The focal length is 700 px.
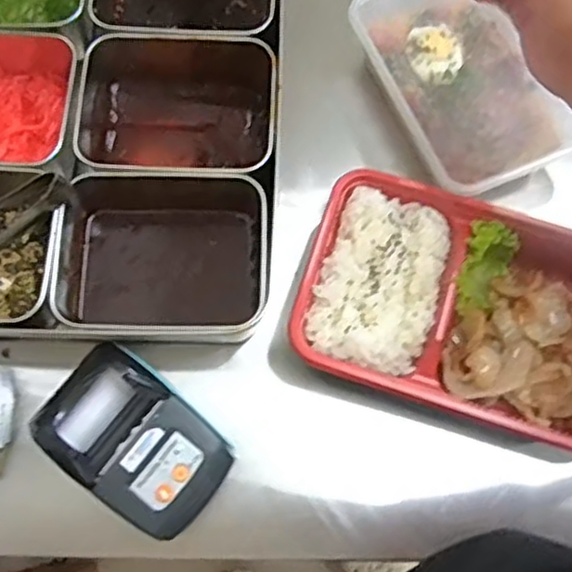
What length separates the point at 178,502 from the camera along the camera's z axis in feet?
1.39

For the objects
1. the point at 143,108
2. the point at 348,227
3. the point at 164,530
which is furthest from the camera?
the point at 143,108

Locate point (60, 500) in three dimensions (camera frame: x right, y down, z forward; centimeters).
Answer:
(-15.4, 14.6, 47.3)

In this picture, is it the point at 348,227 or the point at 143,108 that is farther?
the point at 143,108

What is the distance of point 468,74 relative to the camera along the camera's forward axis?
50.4 centimetres

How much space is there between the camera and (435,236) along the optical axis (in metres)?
0.47

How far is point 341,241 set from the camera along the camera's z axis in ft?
1.53

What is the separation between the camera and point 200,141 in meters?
0.53

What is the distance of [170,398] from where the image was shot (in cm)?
43.3

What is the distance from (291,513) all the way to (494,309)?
0.633 ft

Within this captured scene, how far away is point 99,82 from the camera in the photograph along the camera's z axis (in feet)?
1.66

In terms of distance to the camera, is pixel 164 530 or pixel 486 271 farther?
pixel 486 271

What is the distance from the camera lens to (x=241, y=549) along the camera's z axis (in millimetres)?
442

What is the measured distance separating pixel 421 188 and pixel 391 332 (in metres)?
0.10

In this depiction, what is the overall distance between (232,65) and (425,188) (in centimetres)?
17.5

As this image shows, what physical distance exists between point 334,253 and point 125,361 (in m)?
0.15

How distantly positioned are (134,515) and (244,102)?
0.30 meters

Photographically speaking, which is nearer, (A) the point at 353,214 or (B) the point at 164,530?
(B) the point at 164,530

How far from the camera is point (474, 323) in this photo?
48.0 cm

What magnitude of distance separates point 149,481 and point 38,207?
0.18 m

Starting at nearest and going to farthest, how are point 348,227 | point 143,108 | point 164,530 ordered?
point 164,530, point 348,227, point 143,108

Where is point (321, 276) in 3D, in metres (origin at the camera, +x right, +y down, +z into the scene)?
(0.023, -0.006, 0.458)

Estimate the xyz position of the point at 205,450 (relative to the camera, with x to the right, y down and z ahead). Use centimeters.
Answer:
(-5.0, 10.2, 43.1)
